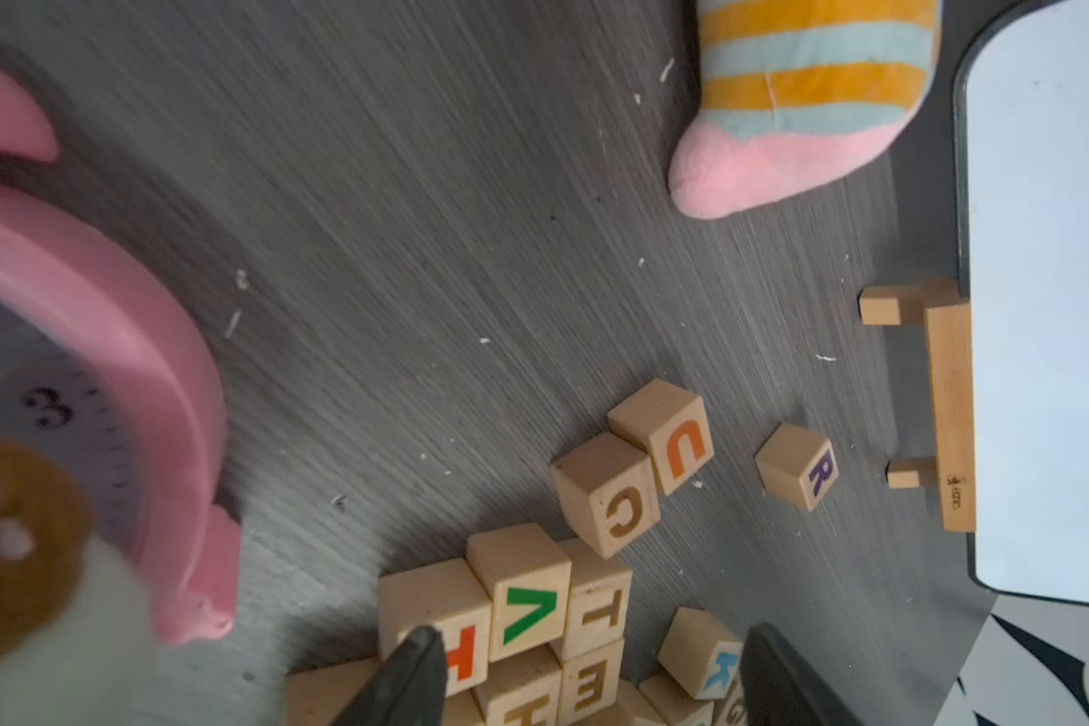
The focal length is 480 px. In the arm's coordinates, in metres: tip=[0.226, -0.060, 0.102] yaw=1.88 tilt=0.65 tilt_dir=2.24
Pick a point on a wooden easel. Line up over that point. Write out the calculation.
Wooden easel: at (931, 305)
Spot straight below the gripper: (434, 486)
Offset right in the image ~ 0.253 m
Offset up in the image ~ 0.046 m
Image right, in the arm's axes = (cos(yaw), sin(yaw)) = (cos(1.88), sin(1.88)) = (-0.304, 0.953)
Image up, in the arm's axes = (-sin(yaw), cos(yaw)) = (-0.953, -0.304)
Move = offset right * image right + offset up * image up = 0.253 * (-0.304, 0.953) + 0.046 * (-0.953, -0.304) = (-0.121, 0.227) m
Target = tip + move = (0.226, -0.060) + (-0.121, 0.227) = (0.105, 0.167) m
Length of the move = sqrt((-0.121)**2 + 0.227**2) = 0.257 m
Lined up already (within 0.02 m)? 0.257 >= 0.02, so no
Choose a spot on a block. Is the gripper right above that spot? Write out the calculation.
Block: at (660, 418)
Spot straight below the gripper: (434, 486)
Offset right in the image ~ 0.080 m
Offset up in the image ~ 0.014 m
Image right, in the arm's axes = (cos(yaw), sin(yaw)) = (cos(1.88), sin(1.88)) = (-0.304, 0.953)
Image up, in the arm's axes = (-sin(yaw), cos(yaw)) = (-0.953, -0.304)
Move = offset right * image right + offset up * image up = 0.080 * (-0.304, 0.953) + 0.014 * (-0.953, -0.304) = (-0.038, 0.072) m
Target = tip + move = (0.226, -0.060) + (-0.038, 0.072) = (0.188, 0.012) m
Length of the move = sqrt((-0.038)**2 + 0.072**2) = 0.081 m
Lined up (within 0.02 m)? 0.081 >= 0.02, so no
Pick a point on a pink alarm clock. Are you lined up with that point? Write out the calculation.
Pink alarm clock: at (75, 335)
Spot straight below the gripper: (434, 486)
Offset right in the image ~ -0.069 m
Offset up in the image ~ 0.060 m
Image right, in the arm's axes = (cos(yaw), sin(yaw)) = (cos(1.88), sin(1.88)) = (-0.304, 0.953)
Image up, in the arm's axes = (-sin(yaw), cos(yaw)) = (-0.953, -0.304)
Move = offset right * image right + offset up * image up = -0.069 * (-0.304, 0.953) + 0.060 * (-0.953, -0.304) = (-0.036, -0.084) m
Target = tip + move = (0.226, -0.060) + (-0.036, -0.084) = (0.190, -0.144) m
Length of the move = sqrt((-0.036)**2 + (-0.084)**2) = 0.091 m
Lined up (within 0.02 m)? 0.091 >= 0.02, so no
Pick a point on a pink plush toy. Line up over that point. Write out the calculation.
Pink plush toy: at (817, 44)
Spot straight below the gripper: (434, 486)
Offset right in the image ~ 0.096 m
Offset up in the image ~ 0.125 m
Image right, in the arm's axes = (cos(yaw), sin(yaw)) = (cos(1.88), sin(1.88)) = (-0.304, 0.953)
Image up, in the arm's axes = (-sin(yaw), cos(yaw)) = (-0.953, -0.304)
Move = offset right * image right + offset up * image up = 0.096 * (-0.304, 0.953) + 0.125 * (-0.953, -0.304) = (-0.148, 0.053) m
Target = tip + move = (0.226, -0.060) + (-0.148, 0.053) = (0.078, -0.007) m
Length of the move = sqrt((-0.148)**2 + 0.053**2) = 0.157 m
Lined up already (within 0.02 m)? 0.157 >= 0.02, so no
